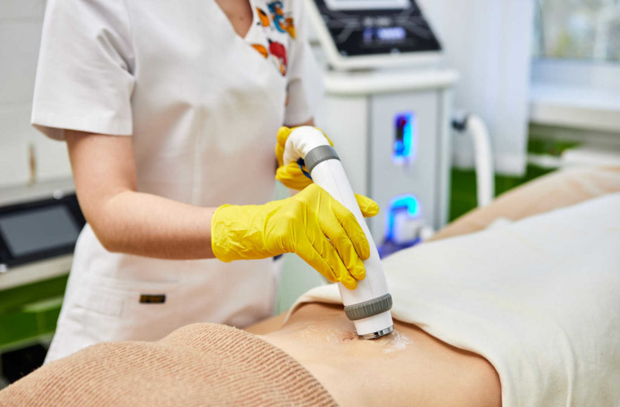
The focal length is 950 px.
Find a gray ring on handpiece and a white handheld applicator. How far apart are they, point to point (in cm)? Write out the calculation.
Gray ring on handpiece: at (369, 307), depth ~ 113.0 cm
White handheld applicator: at (339, 187), depth ~ 114.9 cm
Gap across the image ~ 14.8 cm
Depth gap = 114.9 - 113.0 = 1.9 cm
Straight-line distance = sqrt(gap across the image**2 + depth gap**2) = sqrt(14.8**2 + 1.9**2) = 14.9 cm
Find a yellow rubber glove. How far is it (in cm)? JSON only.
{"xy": [295, 234], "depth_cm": 110.2}
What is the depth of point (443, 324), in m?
1.194
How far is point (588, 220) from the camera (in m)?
1.609
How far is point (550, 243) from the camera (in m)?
1.517
